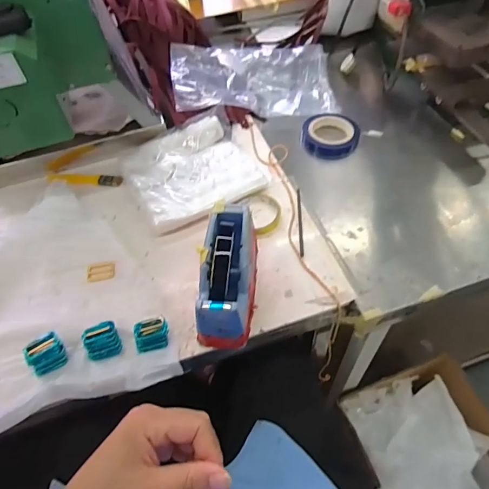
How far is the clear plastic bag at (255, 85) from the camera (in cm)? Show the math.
Opposite edges: (171, 80), (328, 81)
True size ≈ 37.1 cm
Apparent size = √((328 − 171)² + (81 − 80)²) = 157 px
Focal length ≈ 410 px
Distance = focal length × true size / apparent size = 410 × 37.1 / 157 = 96.9 cm
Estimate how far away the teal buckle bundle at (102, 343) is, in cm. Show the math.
Opposite edges: (84, 349), (119, 335)
True size ≈ 5.4 cm
Apparent size = √((119 − 84)² + (349 − 335)²) = 38 px
Distance = focal length × true size / apparent size = 410 × 5.4 / 38 = 58.3 cm
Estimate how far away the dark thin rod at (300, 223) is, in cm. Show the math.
Opposite edges: (297, 188), (302, 257)
True size ≈ 12.4 cm
Apparent size = √((302 − 297)² + (257 − 188)²) = 69 px
Distance = focal length × true size / apparent size = 410 × 12.4 / 69 = 73.7 cm
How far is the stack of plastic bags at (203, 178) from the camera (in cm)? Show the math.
Opposite edges: (142, 208), (252, 155)
True size ≈ 24.0 cm
Apparent size = √((252 − 142)² + (208 − 155)²) = 122 px
Distance = focal length × true size / apparent size = 410 × 24.0 / 122 = 80.7 cm
